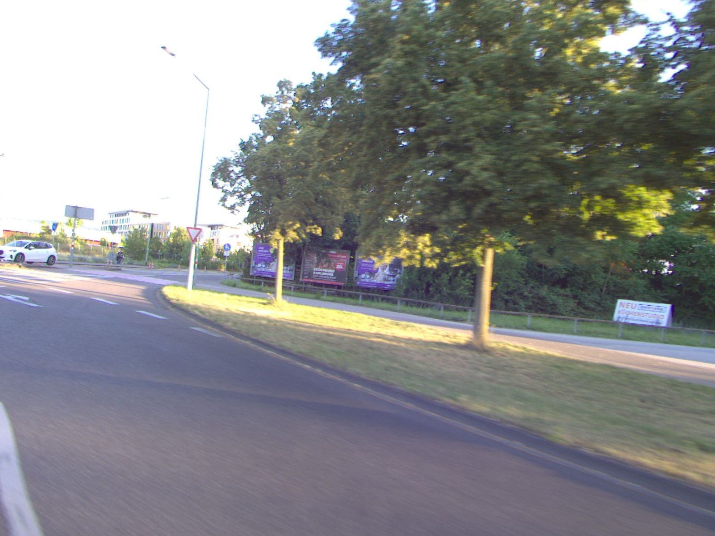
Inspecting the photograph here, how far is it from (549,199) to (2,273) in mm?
22669

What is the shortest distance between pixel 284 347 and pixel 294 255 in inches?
1064

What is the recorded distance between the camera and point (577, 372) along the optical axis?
10.8 meters

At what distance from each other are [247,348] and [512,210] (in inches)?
216

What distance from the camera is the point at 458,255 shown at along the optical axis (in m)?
12.7

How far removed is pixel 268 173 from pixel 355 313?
21.9 ft

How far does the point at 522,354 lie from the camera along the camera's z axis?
495 inches

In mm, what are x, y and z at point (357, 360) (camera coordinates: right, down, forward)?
(5, 1612, 8030)

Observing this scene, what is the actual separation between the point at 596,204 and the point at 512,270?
19887 mm

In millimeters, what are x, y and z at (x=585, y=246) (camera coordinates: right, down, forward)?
(4100, -368, 8188)

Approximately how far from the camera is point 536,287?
33.5m

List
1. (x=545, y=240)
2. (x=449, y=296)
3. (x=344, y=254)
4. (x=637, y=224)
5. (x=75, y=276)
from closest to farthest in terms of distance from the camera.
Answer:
(x=545, y=240)
(x=637, y=224)
(x=75, y=276)
(x=449, y=296)
(x=344, y=254)

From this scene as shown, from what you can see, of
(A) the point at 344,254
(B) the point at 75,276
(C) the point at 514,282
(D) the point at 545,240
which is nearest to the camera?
(D) the point at 545,240

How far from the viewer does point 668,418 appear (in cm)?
714

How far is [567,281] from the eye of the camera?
36191 millimetres

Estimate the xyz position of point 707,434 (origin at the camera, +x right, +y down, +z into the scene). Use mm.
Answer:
(4870, 2226, 6306)

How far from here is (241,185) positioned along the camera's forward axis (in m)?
18.8

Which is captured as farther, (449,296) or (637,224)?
(449,296)

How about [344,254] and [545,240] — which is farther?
[344,254]

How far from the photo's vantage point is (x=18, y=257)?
2848 centimetres

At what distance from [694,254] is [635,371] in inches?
1170

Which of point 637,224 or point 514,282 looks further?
point 514,282

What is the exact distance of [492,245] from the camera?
11666 mm
